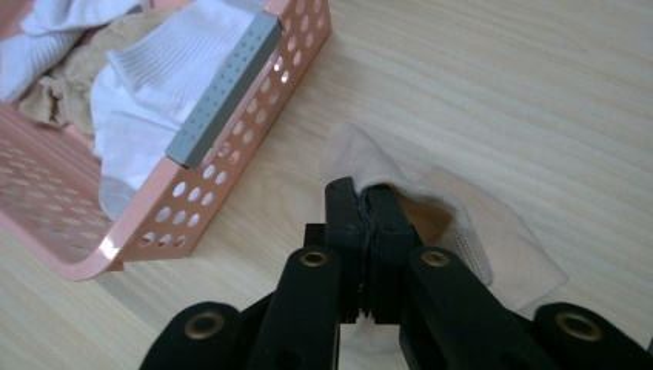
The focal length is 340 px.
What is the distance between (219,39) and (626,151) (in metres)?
0.267

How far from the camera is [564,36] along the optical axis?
21.2 cm

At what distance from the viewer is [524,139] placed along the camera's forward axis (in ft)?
0.660

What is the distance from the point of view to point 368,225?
87 mm

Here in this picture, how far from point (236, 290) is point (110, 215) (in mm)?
94

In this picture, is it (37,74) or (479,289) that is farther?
(37,74)

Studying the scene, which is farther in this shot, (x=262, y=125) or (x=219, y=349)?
(x=262, y=125)

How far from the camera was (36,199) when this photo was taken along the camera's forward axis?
0.182m

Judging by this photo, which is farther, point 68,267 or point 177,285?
point 177,285

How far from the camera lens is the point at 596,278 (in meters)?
0.179

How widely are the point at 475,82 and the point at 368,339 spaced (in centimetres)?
17.1

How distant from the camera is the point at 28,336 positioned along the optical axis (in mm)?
226

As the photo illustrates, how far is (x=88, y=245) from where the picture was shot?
164 mm

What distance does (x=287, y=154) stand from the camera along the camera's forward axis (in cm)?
22.4

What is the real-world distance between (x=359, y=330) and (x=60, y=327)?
0.659 ft

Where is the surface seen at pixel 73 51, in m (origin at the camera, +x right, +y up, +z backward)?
(-0.205, 0.108, -0.270)

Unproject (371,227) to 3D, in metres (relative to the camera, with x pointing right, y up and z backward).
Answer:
(0.011, -0.011, -0.083)
